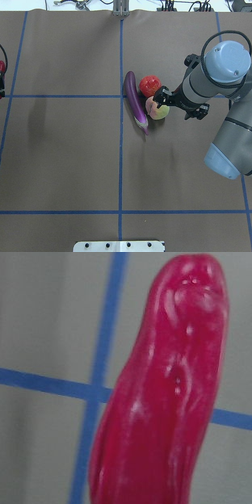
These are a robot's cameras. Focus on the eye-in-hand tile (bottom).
<question>How far away does the spot at (68,397) sit from the point where this was shot?</question>
<answer>~23.6 centimeters</answer>
<question>How far away does the chili at pixel (162,417) sit from the point where this was shot?</question>
<answer>~12.3 centimeters</answer>
<question>How far away does the spot at (124,269) sit from the point where this was shot?</question>
<answer>~23.1 centimeters</answer>
<question>How far away does the spot at (79,387) sit from the point where this was shot?</question>
<answer>~23.6 centimeters</answer>
<question>How far away does the spot at (49,456) sit from the point where this was shot?</question>
<answer>~23.9 centimeters</answer>
